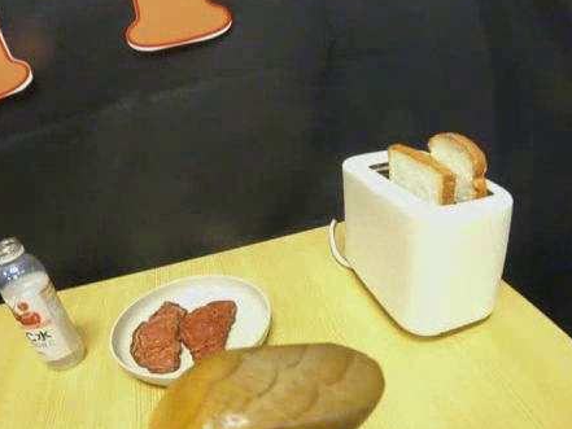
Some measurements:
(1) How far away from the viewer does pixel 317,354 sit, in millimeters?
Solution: about 83 millimeters
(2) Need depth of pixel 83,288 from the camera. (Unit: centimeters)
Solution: about 58.9 centimeters
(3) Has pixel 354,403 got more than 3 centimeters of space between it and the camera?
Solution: yes
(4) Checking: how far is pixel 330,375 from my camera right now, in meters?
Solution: about 0.078 meters
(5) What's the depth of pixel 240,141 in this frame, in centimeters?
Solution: about 61.4 centimeters
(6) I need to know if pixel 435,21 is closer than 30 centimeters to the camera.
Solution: no
